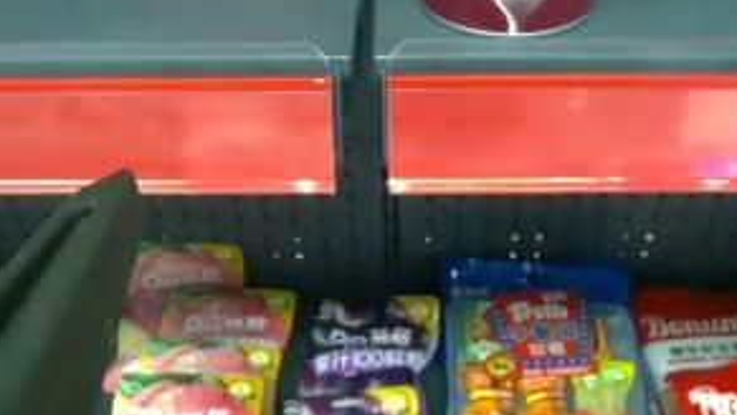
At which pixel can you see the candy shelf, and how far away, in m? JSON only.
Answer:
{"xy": [611, 153], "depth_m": 0.270}

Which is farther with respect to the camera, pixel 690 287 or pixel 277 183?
pixel 690 287

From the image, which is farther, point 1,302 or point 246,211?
point 246,211

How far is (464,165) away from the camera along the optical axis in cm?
27.5

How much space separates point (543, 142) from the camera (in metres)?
0.27

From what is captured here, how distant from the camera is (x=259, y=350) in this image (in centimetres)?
66.7

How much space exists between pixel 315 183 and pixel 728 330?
52.2 centimetres

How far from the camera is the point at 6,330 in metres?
0.10

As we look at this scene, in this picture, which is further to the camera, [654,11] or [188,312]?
[188,312]

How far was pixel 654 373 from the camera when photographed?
64.2cm

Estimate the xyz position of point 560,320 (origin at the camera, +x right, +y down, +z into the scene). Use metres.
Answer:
(0.159, 0.094, 0.662)

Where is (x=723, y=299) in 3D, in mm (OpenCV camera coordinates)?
(314, 82, 703)

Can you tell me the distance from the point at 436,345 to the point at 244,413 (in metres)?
0.17

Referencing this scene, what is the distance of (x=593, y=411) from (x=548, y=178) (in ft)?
1.26

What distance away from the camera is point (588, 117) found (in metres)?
0.27

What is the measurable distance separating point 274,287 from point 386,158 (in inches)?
19.24

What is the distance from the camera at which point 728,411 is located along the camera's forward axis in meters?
0.59

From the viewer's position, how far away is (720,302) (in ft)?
2.29
